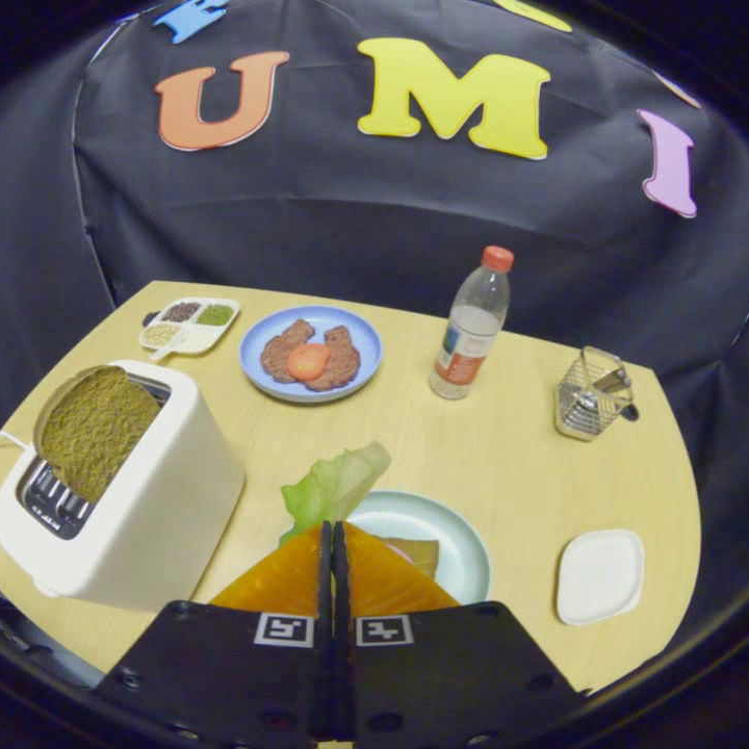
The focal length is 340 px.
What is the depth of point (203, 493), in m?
0.23
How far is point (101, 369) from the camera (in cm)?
17.3
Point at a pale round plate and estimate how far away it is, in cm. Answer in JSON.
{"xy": [397, 513], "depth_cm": 30.0}
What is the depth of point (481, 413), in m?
0.42
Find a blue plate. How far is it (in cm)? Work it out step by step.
Pixel: (324, 318)
Edge pixels: (239, 354), (381, 354)
Apparent size = 381 − 239 = 142 px
Actual size ≈ 20.0 cm
Depth = focal length × actual size / apparent size = 340 × 20.0 / 142 = 47.9 cm
